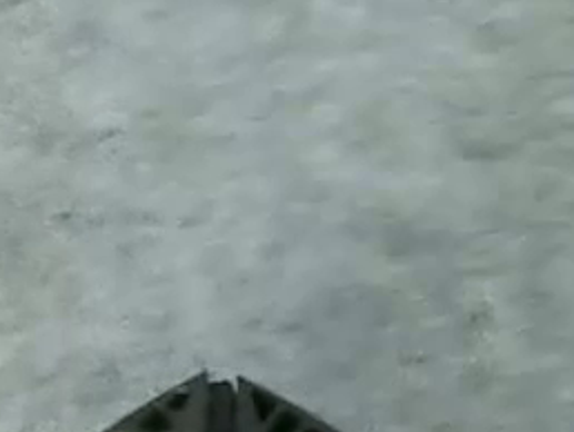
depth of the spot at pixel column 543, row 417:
0.211 m.
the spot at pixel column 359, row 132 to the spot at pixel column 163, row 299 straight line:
0.060 m.
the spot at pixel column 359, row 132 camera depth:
0.230 m.
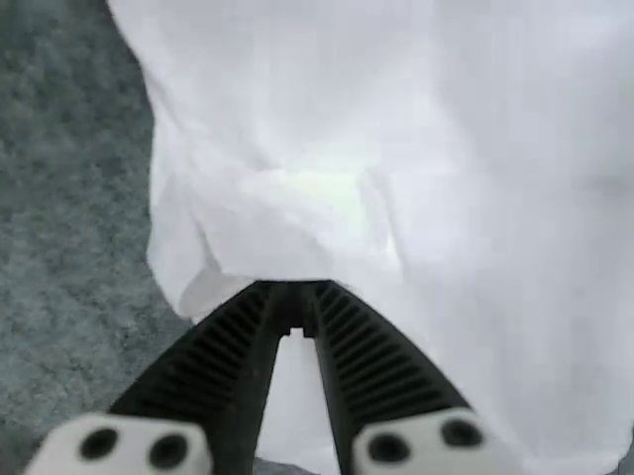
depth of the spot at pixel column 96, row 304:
0.167 m.
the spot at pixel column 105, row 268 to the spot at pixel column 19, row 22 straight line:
0.080 m.
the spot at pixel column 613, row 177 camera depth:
0.130 m.
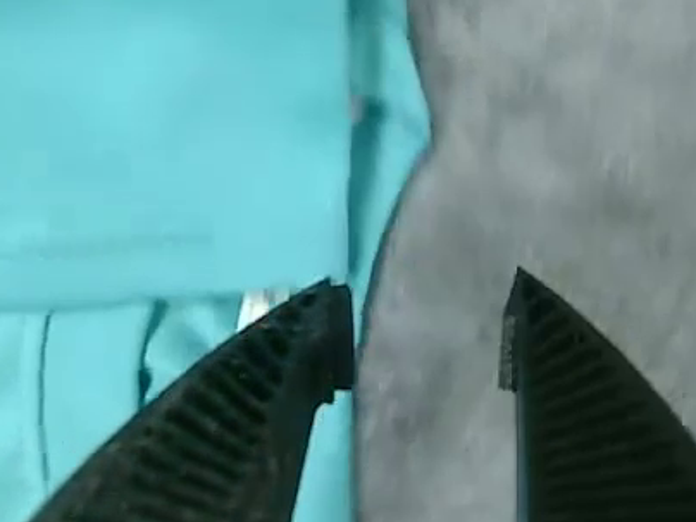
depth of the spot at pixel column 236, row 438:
0.100 m.
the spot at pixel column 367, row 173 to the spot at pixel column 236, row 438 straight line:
0.078 m.
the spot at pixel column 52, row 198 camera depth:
0.159 m.
